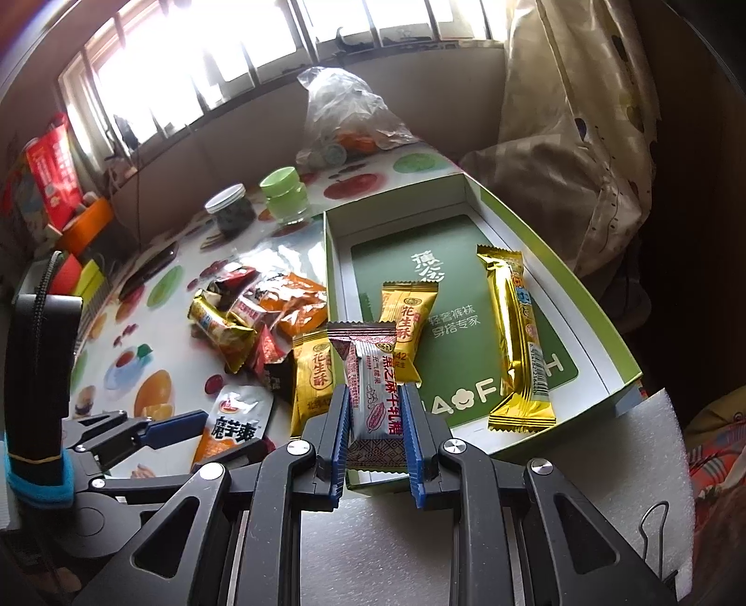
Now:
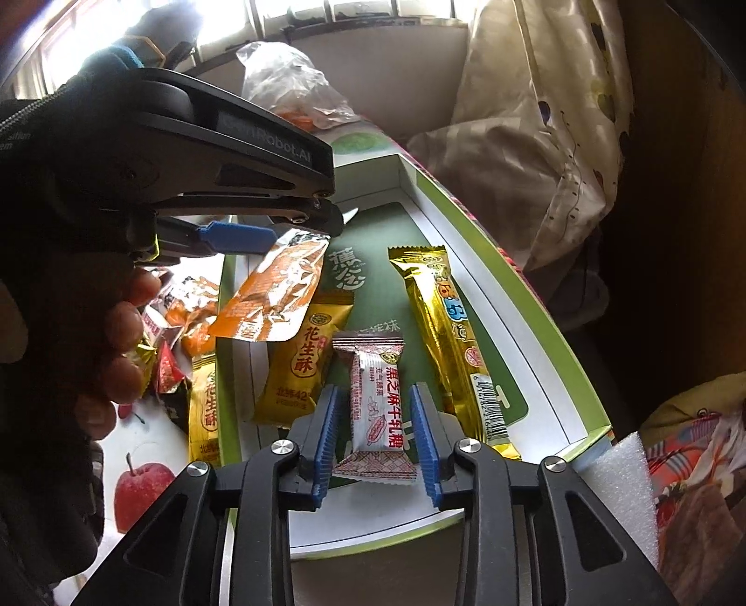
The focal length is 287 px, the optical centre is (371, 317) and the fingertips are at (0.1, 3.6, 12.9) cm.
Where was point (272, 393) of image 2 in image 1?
[379, 355]
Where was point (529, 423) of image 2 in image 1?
[578, 384]
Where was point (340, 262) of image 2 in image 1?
[422, 262]
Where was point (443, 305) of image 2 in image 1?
[514, 291]
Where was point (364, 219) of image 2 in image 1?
[437, 229]
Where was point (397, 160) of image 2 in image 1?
[463, 178]
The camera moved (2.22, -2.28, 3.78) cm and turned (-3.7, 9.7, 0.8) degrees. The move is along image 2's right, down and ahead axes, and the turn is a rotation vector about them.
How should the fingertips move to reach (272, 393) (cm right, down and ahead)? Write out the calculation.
In image 1: (379, 355)
Lens distortion: too large to triangulate
Depth: about 12.2 cm
Right of the camera: about -4.5 cm
Down from the camera: about 3.4 cm
From the fingertips = (right, down, depth) - fingertips = (-4.5, 3.4, 12.2) - (0.1, 3.6, 12.9) = (-4.6, -0.2, -0.7) cm
Is that point where the fingertips would close? maybe
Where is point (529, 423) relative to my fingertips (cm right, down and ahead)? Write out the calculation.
In image 1: (578, 384)
Lens distortion: noticeable, but triangulation still works here
Without the rotation = (578, 384) rotated by (3.7, -9.7, -0.8) degrees = (510, 357)
Shift in y = 357 - 423 = -66 px
Pixels from centre = 357 - 317 = 40 px
Depth = (focal length * move down - pixels from centre * move ahead) / shift = (287 * (-2.28) - 40 * 3.78) / (-66) = (-654.36 - 151.2) / (-66) = -805.56 / (-66) = 12.2 cm
Right of the camera: about 8.0 cm
Down from the camera: about 5.4 cm
From the fingertips = (right, down, depth) - fingertips = (8.0, 5.4, 12.2) - (0.1, 3.6, 12.9) = (7.9, 1.8, -0.7) cm
Is that point where the fingertips would close? no
